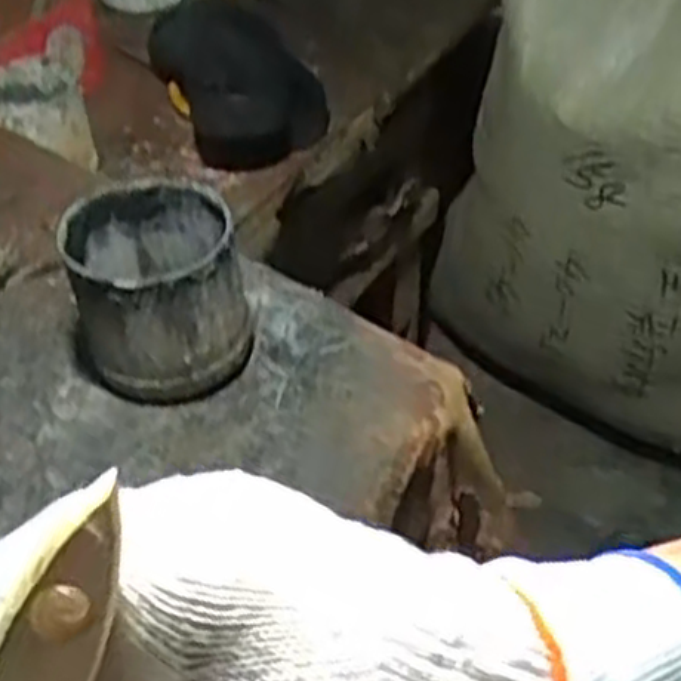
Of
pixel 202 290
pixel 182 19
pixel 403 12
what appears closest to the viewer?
pixel 202 290

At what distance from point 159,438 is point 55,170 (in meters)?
0.27

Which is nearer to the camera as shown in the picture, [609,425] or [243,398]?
[243,398]

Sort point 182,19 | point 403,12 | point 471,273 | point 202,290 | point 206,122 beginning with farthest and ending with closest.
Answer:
point 471,273, point 403,12, point 182,19, point 206,122, point 202,290

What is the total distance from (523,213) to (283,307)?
0.50m

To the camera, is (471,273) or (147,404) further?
(471,273)

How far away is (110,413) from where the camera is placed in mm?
593

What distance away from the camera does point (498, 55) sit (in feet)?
3.61

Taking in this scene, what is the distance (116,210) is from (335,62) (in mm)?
467

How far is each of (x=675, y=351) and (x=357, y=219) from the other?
0.34 m

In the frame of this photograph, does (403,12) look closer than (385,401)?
No

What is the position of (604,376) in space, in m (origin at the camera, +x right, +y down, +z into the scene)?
(0.278, 0.038, 1.146)

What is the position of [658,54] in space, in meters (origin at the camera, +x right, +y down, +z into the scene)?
(0.282, -0.254, 0.959)

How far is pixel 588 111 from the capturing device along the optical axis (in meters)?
0.98

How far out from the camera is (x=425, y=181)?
125.4cm

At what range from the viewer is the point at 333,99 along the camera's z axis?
3.321 ft

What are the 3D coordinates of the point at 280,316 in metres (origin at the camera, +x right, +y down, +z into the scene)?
(-0.035, -0.014, 0.642)

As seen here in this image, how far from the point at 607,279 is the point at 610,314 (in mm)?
44

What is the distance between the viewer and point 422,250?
1.32 metres

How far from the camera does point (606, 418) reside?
1.24 m

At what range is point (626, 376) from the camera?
1.13 metres

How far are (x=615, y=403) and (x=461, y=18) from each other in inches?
17.25

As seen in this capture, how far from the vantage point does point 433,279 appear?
135.4cm
